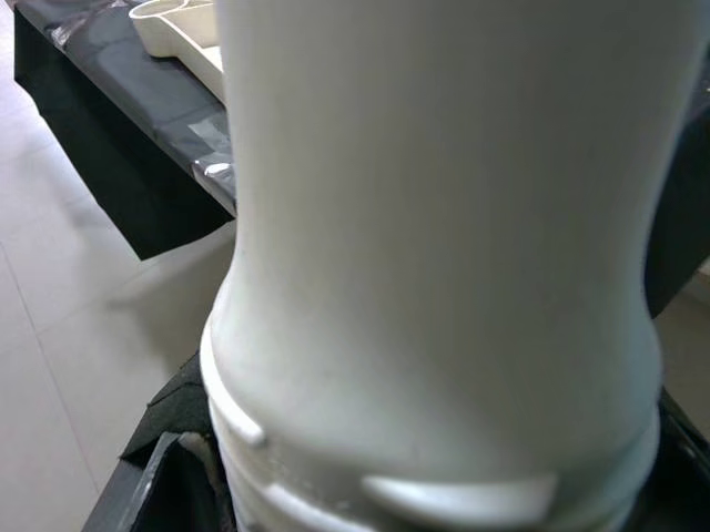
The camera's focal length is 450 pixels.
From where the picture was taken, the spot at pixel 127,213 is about 93.0 cm away.
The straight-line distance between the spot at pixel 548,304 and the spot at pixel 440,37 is 4.5 cm.
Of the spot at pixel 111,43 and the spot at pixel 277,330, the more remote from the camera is the spot at pixel 111,43.
